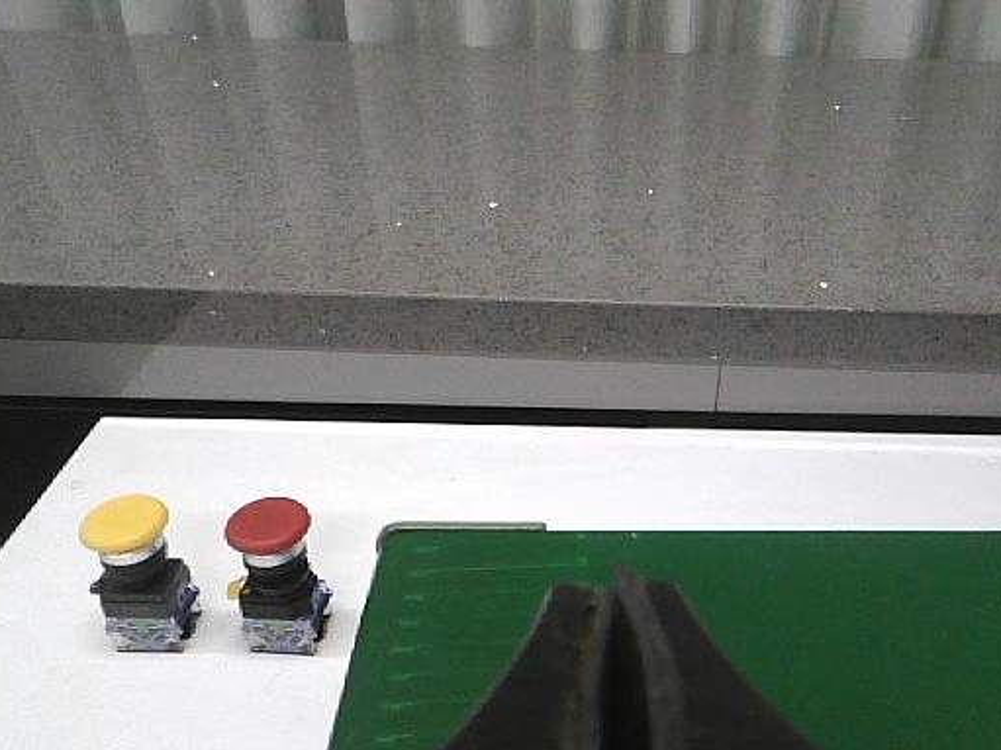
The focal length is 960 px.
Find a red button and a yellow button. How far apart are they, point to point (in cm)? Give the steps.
Red button: pixel (267, 527), depth ≈ 45.1 cm
Yellow button: pixel (124, 523), depth ≈ 45.0 cm
Gap in the image plane ≈ 6.6 cm
Depth gap = 45.1 − 45.0 = 0.1 cm
Total distance = √(gap in the image plane² + depth gap²) = √(6.6² + 0.1²) = 6.6 cm
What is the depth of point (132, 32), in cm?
112.3
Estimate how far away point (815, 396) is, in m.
0.645
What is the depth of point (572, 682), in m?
0.092
